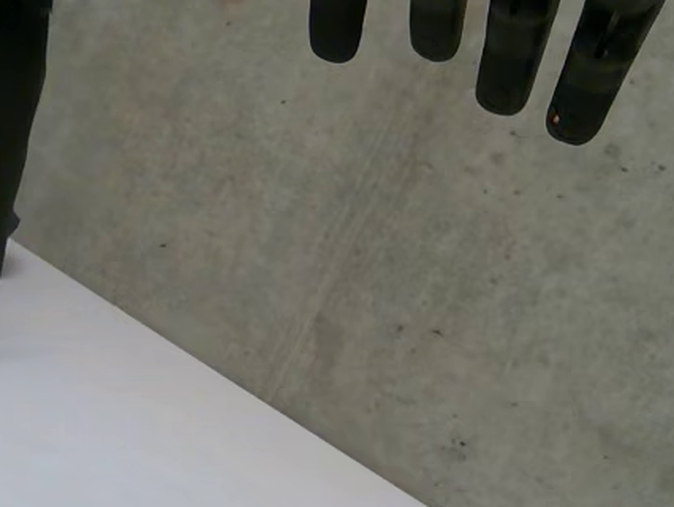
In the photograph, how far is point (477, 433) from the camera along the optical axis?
63.8cm

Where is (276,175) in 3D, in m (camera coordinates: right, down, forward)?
(-0.070, -0.089, 0.720)

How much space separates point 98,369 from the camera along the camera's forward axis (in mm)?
599

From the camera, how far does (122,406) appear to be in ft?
1.802

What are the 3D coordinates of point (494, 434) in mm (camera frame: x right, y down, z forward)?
(160, 185, 633)

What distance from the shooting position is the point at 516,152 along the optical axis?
0.634 meters

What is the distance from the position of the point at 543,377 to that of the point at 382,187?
0.838 feet

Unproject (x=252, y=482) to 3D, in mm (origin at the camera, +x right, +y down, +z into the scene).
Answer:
(-73, 198, 530)

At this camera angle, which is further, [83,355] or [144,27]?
[144,27]

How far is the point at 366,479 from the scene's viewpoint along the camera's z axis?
0.641 m

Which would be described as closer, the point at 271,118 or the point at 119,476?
the point at 119,476

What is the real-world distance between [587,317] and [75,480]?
1.555 ft

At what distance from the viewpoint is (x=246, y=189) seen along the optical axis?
0.732 metres

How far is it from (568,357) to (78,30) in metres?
0.722

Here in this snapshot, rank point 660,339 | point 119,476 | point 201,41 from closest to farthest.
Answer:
1. point 119,476
2. point 660,339
3. point 201,41

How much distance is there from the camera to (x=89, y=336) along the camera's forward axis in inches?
26.12

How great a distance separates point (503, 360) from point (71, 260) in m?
0.560

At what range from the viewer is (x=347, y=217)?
0.691 meters

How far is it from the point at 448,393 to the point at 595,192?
246 mm

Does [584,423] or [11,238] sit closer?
[584,423]

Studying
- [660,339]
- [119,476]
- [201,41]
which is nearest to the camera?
[119,476]

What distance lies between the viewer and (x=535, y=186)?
24.69 inches

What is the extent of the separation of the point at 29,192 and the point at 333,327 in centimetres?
47.5
